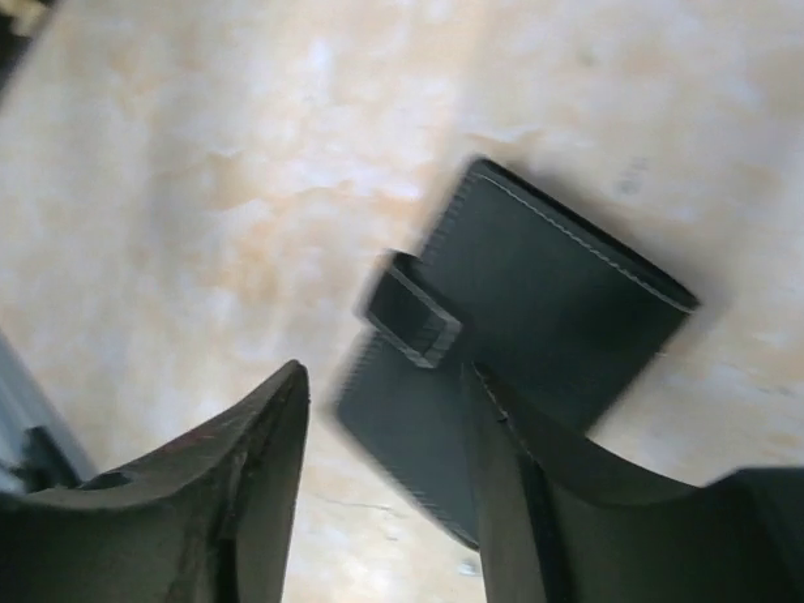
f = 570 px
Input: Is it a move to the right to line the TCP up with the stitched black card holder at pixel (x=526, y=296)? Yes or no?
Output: yes
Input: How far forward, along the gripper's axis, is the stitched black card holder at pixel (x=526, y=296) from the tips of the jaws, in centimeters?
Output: 1.9cm
